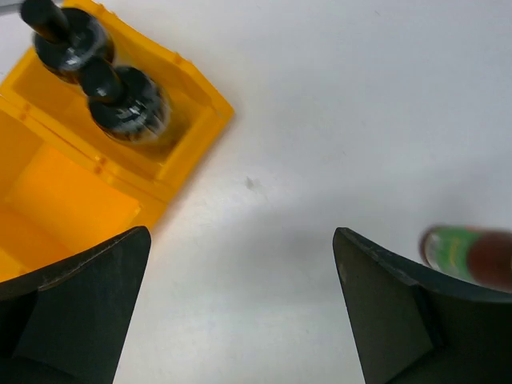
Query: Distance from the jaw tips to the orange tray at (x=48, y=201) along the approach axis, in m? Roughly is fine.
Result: 0.14
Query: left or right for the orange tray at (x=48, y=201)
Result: left
